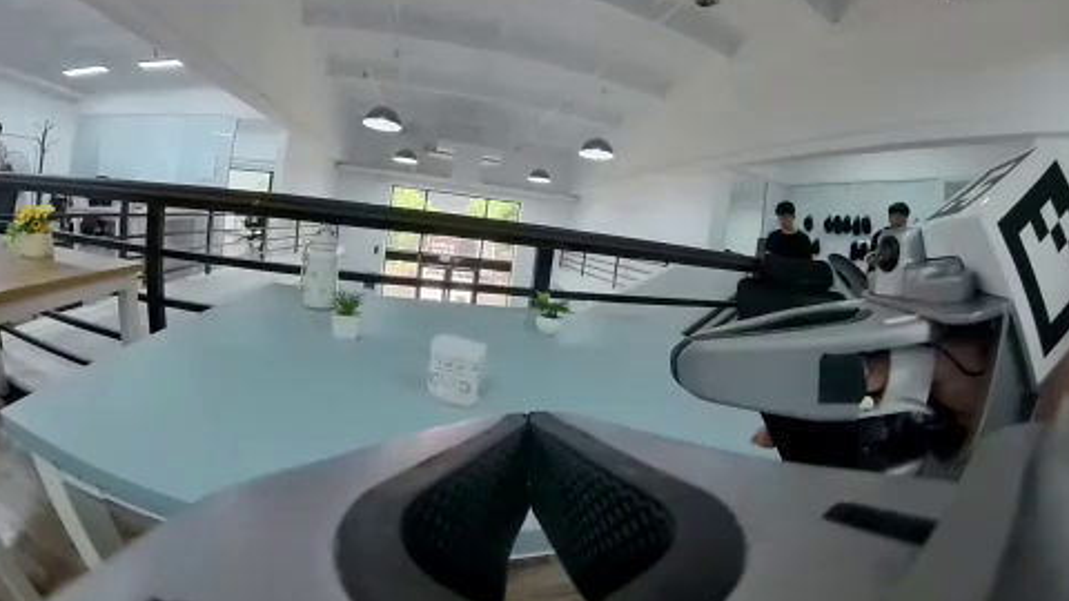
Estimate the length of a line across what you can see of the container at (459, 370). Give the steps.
Real size ≈ 7.8 cm
Edge pixels: (427, 367), (485, 374)
Size in pixels = √((485 - 427)² + (374 - 367)²) = 58 px
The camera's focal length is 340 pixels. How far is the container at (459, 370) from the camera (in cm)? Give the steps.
Distance = focal length × real size / size in pixels = 340 × 7.8 / 58 = 45.7 cm
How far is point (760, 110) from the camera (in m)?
3.516
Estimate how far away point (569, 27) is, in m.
3.866
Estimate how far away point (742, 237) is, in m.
5.177
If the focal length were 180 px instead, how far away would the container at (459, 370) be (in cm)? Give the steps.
Distance = focal length × real size / size in pixels = 180 × 7.8 / 58 = 24.2 cm
